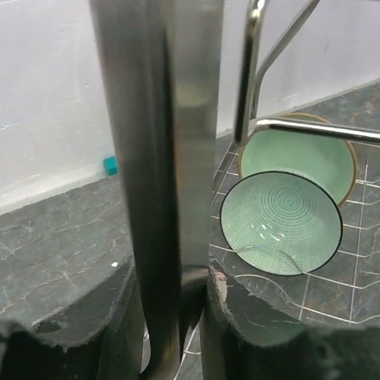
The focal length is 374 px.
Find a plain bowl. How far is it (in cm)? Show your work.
Pixel: (310, 160)
Edge pixels: (245, 146), (353, 175)
Span in pixels = sqrt((353 - 245)^2 + (175 - 146)^2) = 112 px
True span: about 11.5 cm
Depth = focal length * true span / span in pixels = 374 * 11.5 / 112 = 38.4 cm
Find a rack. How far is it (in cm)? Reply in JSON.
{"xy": [151, 155], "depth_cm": 7.2}
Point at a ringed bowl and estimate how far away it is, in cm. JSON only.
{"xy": [277, 222], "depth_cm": 37.1}
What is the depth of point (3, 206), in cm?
50.7
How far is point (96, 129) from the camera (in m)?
0.52
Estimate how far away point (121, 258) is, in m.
0.44
